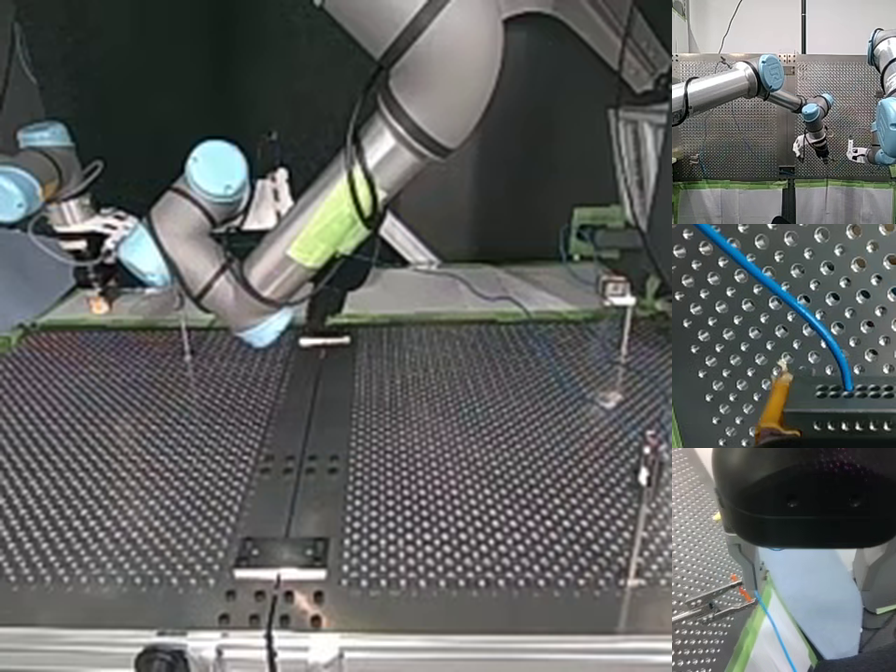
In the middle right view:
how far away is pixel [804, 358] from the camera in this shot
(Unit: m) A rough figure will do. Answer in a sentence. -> Pixel [804, 358] sits about 0.29 m away.
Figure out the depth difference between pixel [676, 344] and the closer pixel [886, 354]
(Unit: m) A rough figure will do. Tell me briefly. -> Roughly 0.06 m.
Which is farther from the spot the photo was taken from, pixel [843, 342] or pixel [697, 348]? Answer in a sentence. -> I'd go with pixel [697, 348].
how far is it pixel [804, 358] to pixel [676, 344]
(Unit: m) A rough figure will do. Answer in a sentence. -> I'd say 0.10 m.
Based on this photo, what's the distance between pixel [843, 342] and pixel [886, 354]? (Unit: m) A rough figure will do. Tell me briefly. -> Looks like 0.03 m.
